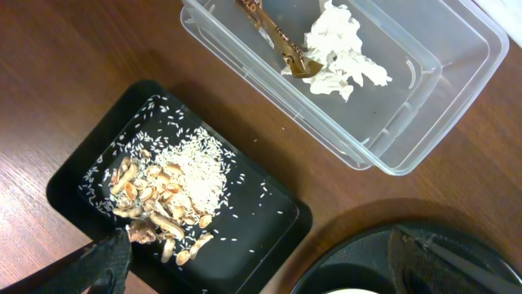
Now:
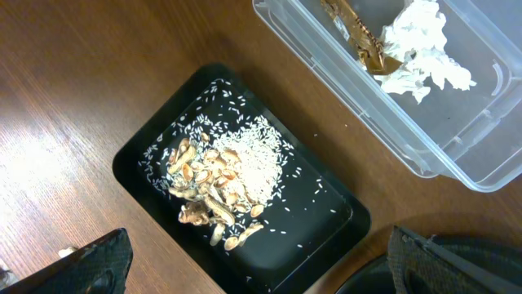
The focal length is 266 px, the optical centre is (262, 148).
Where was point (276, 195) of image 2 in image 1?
[222, 203]
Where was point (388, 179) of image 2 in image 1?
[328, 175]
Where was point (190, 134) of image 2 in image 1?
[131, 152]
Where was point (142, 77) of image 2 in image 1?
[76, 100]
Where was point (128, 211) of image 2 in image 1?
[72, 238]
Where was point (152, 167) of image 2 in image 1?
[93, 189]
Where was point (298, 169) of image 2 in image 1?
[241, 175]
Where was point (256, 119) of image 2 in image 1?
[196, 131]
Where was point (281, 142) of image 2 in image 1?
[223, 151]
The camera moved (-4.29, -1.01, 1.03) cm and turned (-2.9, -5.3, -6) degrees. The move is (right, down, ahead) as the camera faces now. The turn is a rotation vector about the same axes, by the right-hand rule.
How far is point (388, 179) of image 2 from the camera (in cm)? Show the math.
Same point in image 1: (328, 175)
Lens distortion: small
Without the rotation = (328, 175) rotated by (2.9, 5.3, 6) degrees = (352, 170)
Disparity in x = 352 - 388 = -36 px
Pixels from centre = 352 - 262 = 90 px
Depth = (focal length * move right - pixels from centre * move ahead) / disparity = (266 * (-4.29) - 90 * 1.03) / (-36) = (-1141.14 - 92.7) / (-36) = -1233.84 / (-36) = 34.3 cm
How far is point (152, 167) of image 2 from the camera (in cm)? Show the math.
Same point in image 1: (93, 189)
Lens distortion: small
Without the rotation = (93, 189) rotated by (2.9, 5.3, 6) degrees = (124, 158)
Disparity in x = 124 - 152 = -28 px
Pixels from centre = 124 - 262 = -138 px
Depth = (focal length * move right - pixels from centre * move ahead) / disparity = (266 * (-4.29) - (-138) * 1.03) / (-28) = (-1141.14 - (-142.14)) / (-28) = -999 / (-28) = 35.7 cm
